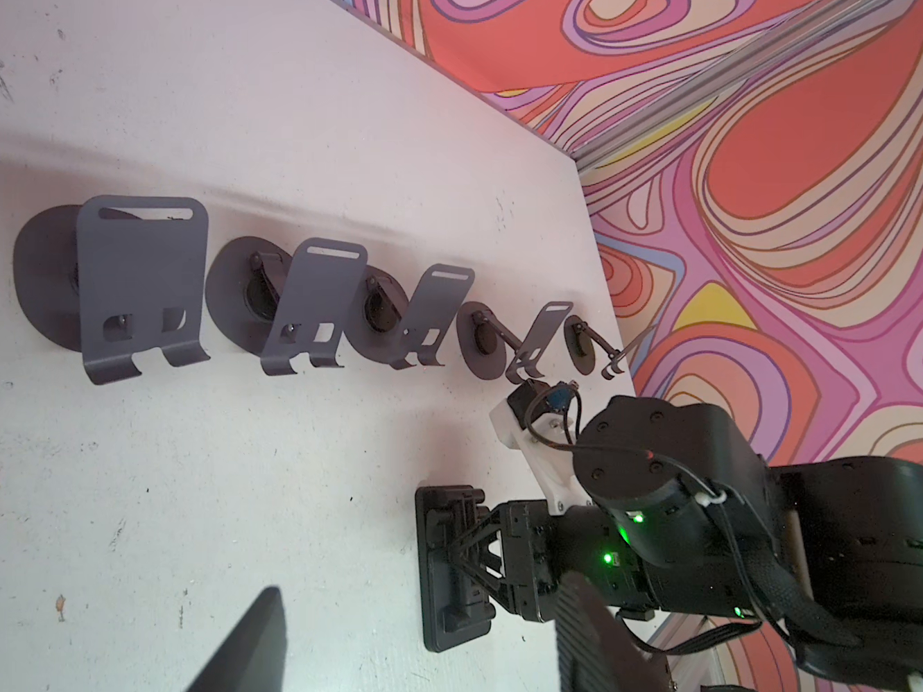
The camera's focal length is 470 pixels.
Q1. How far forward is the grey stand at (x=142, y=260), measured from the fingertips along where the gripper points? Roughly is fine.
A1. To be level with the grey stand at (x=142, y=260), the gripper must still advance 0.16 m.

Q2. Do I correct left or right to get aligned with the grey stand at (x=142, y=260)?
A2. Compared with the jaws, the grey stand at (x=142, y=260) is off to the left.

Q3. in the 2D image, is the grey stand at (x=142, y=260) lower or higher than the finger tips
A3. In the 2D image, the grey stand at (x=142, y=260) appears higher than the finger tips.

